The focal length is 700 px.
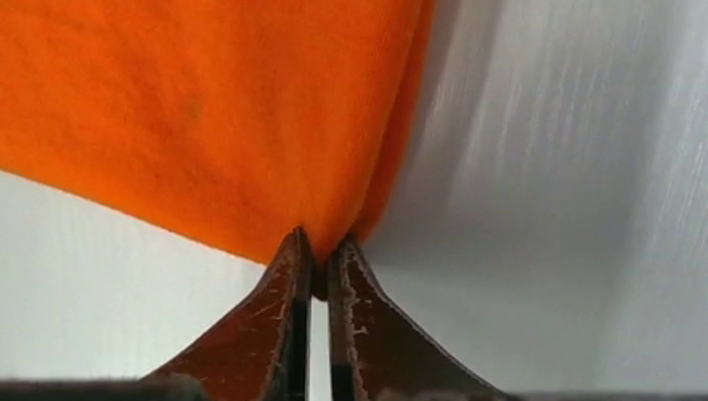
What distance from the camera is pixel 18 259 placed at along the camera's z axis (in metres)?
0.201

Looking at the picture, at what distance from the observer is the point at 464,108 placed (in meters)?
0.132

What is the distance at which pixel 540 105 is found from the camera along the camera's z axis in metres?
0.126

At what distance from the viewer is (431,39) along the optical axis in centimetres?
13.1

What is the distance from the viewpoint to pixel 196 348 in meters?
0.088

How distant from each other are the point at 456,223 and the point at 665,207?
0.126ft

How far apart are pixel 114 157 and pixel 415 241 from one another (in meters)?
0.073

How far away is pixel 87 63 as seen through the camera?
6.22 inches

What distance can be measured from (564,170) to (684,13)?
0.109 ft

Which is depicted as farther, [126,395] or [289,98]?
[289,98]

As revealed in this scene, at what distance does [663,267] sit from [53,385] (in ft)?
0.374

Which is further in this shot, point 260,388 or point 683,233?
point 683,233

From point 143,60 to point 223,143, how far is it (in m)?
0.027

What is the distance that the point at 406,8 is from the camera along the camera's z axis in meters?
0.125

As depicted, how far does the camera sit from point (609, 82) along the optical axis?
0.119 m

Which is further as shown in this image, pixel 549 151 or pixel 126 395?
pixel 549 151

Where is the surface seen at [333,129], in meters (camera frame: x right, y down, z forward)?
(-0.004, -0.014, 0.137)

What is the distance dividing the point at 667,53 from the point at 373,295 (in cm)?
6.3

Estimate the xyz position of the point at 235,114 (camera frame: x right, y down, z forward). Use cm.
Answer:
(-2.5, -1.8, 14.6)

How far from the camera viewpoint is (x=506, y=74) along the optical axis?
12.6cm

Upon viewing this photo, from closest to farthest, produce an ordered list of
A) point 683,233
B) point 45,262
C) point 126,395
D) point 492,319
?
point 126,395, point 683,233, point 492,319, point 45,262

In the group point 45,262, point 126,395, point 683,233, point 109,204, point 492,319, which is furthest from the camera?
point 45,262

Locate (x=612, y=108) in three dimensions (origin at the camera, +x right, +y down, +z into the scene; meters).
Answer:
(0.045, -0.016, 0.121)
